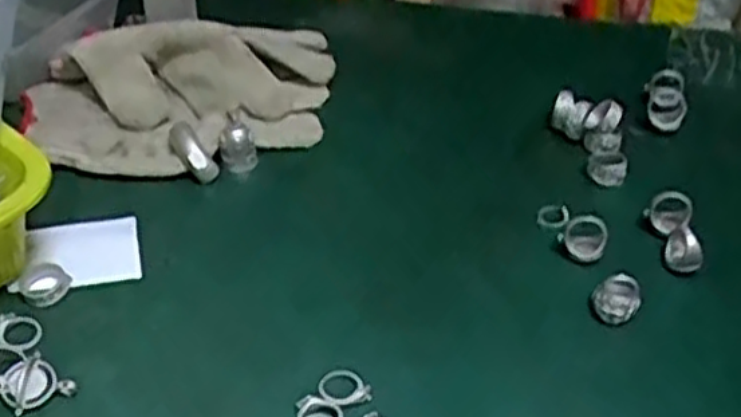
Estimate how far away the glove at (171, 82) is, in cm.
61.0
